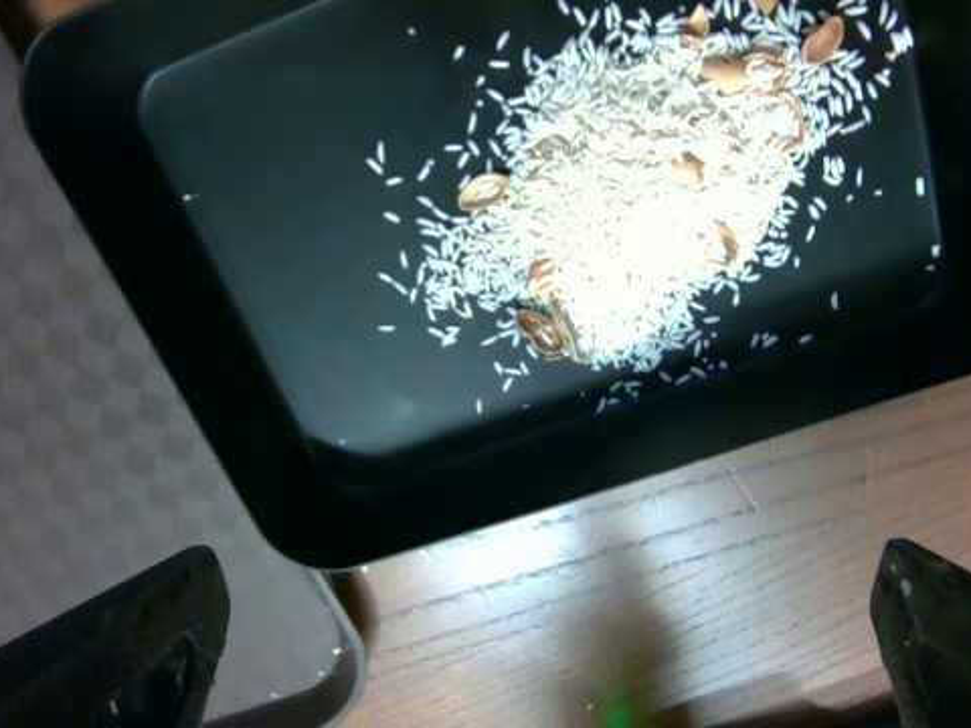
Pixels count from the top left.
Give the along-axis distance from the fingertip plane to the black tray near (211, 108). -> 16 centimeters
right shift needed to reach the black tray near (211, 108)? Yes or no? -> No
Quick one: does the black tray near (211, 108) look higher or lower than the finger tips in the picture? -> Higher
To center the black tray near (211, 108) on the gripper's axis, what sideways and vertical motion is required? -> 11 centimeters left; 6 centimeters up
